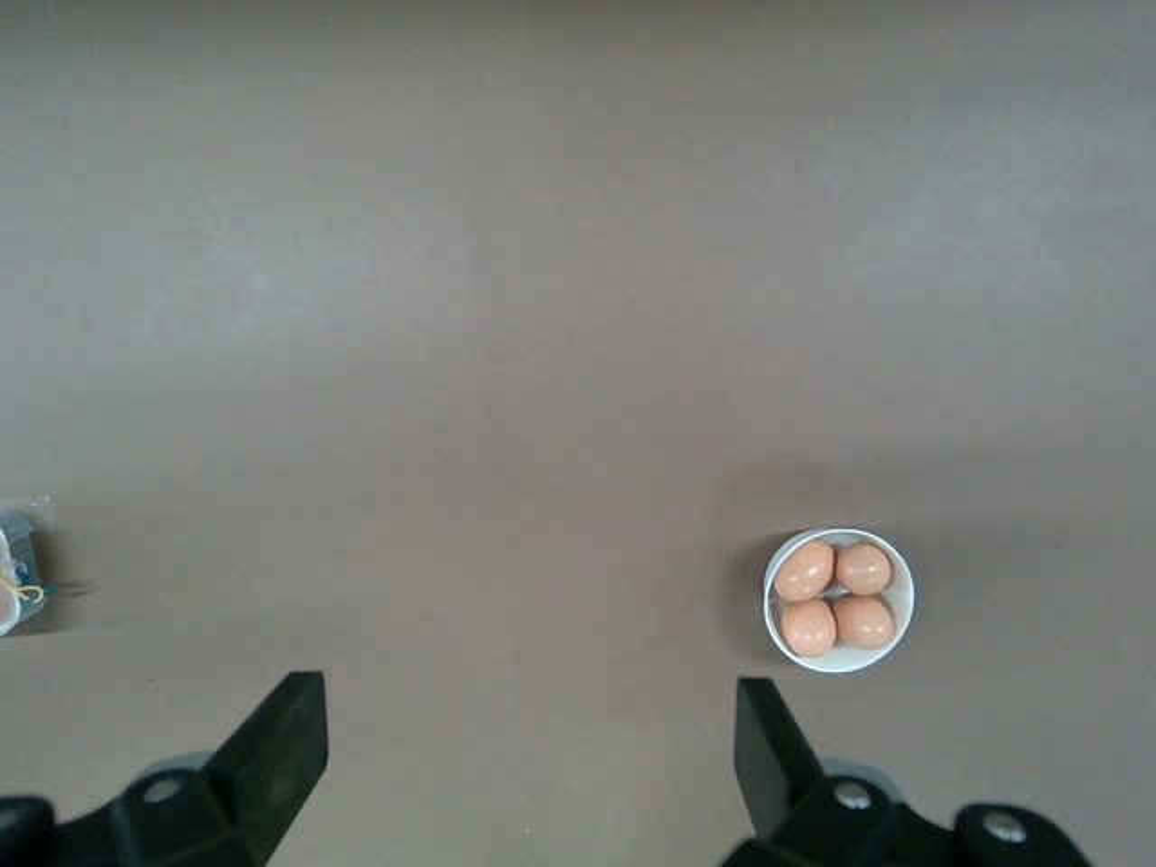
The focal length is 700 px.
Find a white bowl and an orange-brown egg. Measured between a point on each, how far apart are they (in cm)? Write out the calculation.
White bowl: at (844, 658), depth ≈ 56.0 cm
Orange-brown egg: at (864, 622), depth ≈ 54.6 cm
Difference across the image ≈ 3.4 cm
Depth difference = 56.0 - 54.6 = 1.4 cm
Total distance = sqrt(difference across the image^2 + depth difference^2) = sqrt(3.4^2 + 1.4^2) = 3.7 cm
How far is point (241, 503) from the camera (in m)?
0.58
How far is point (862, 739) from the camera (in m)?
0.61
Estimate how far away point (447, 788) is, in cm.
61.9
